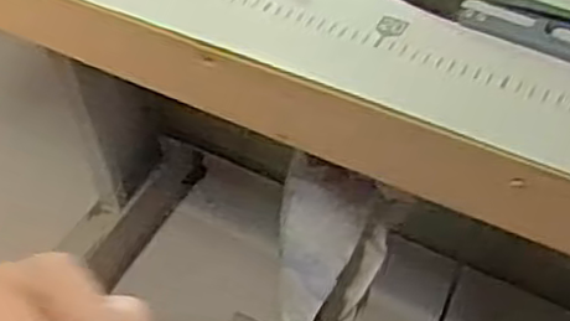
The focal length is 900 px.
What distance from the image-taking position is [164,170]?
1.16 m

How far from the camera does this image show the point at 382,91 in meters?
0.33

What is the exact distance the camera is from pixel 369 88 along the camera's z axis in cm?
33.6

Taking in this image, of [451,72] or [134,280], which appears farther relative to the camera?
[134,280]

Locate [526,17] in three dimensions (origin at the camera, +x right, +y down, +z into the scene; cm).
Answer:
(9.0, -5.3, 33.9)

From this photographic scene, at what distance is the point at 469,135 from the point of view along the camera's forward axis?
0.32 metres

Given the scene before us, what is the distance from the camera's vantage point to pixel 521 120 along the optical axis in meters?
0.32

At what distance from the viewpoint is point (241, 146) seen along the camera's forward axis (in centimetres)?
109.9

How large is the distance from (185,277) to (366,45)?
2.970 feet

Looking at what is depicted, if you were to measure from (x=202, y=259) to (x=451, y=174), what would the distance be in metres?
0.92

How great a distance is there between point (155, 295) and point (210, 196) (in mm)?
153

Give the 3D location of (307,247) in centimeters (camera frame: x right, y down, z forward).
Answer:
(1.3, 5.1, 52.8)

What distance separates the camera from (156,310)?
3.974 feet

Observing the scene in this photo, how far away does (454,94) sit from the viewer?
326mm

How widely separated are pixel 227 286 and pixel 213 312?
0.128 feet

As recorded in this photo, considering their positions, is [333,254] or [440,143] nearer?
[440,143]

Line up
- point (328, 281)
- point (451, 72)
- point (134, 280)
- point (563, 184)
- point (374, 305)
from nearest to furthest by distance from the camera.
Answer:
point (563, 184)
point (451, 72)
point (328, 281)
point (374, 305)
point (134, 280)

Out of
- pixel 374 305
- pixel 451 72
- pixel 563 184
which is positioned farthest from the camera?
pixel 374 305

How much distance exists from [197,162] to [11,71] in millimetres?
463

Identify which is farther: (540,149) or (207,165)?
(207,165)

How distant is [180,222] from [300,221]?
0.71 metres

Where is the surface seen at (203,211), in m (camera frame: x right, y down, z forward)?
(-0.111, 0.069, 1.221)

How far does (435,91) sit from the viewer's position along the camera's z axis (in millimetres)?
329
